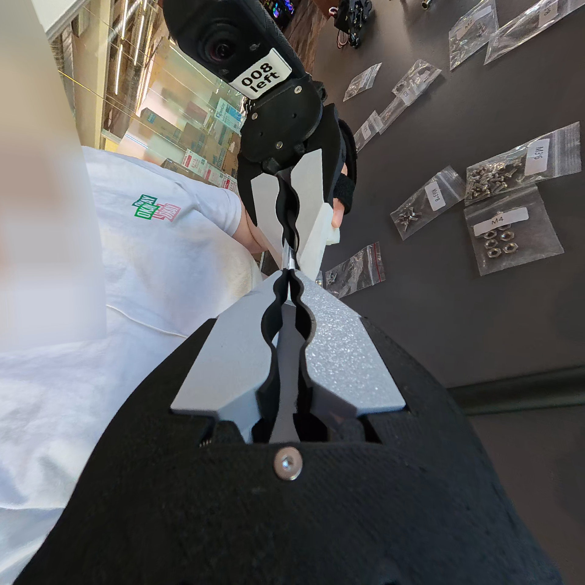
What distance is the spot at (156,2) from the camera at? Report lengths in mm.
3500
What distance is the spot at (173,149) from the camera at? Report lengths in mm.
2641
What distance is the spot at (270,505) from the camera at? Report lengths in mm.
45
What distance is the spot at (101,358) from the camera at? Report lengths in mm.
224
